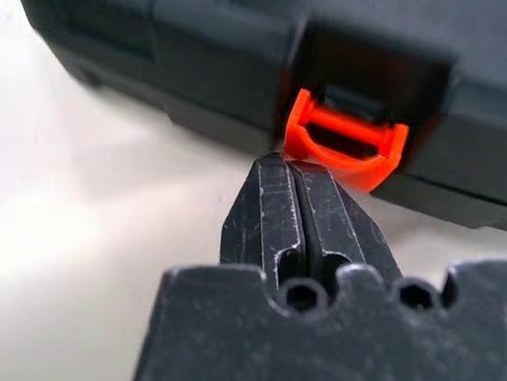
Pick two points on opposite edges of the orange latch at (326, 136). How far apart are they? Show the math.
Real size ≈ 2.7 cm
Edge pixels: (287, 122), (398, 162)
Size in the image = sqrt((398 - 287)^2 + (162 - 122)^2) = 118 px
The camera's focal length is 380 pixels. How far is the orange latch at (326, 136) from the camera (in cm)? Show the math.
Depth = focal length * real size / size in the image = 380 * 2.7 / 118 = 8.7 cm
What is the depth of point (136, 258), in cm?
12.0
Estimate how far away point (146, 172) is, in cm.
13.4
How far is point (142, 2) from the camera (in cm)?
9.2
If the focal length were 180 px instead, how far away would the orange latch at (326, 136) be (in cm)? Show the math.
Depth = focal length * real size / size in the image = 180 * 2.7 / 118 = 4.1 cm
